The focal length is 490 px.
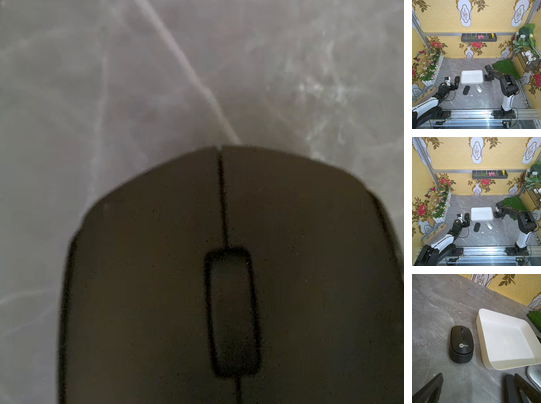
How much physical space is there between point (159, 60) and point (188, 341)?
5.0 cm

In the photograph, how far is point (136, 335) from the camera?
0.073m

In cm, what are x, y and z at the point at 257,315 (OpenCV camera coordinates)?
(0.9, 1.6, 7.1)

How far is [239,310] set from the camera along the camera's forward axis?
0.234 ft

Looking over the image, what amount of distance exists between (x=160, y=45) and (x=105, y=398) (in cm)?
5.9

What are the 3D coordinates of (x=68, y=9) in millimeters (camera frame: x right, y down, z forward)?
(-24, -32, 96)

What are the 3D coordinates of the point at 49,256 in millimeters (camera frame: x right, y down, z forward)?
(-30, 11, 100)

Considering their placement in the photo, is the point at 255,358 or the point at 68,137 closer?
the point at 255,358

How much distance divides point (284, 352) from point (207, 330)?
0.039 ft

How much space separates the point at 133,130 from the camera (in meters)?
0.097

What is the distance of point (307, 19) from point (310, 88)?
1.1 cm

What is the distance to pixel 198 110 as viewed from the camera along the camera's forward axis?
3.75 inches

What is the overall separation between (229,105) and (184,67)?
0.011 metres

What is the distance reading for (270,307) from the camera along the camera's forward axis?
0.234 feet

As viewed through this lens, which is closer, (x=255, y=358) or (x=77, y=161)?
(x=255, y=358)

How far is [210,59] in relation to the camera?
3.71 inches

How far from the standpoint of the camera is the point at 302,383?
0.225ft

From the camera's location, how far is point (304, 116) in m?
0.093

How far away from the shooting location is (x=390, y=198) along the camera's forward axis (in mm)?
93

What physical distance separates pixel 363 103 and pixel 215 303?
0.047 m

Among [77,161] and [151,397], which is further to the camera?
[77,161]
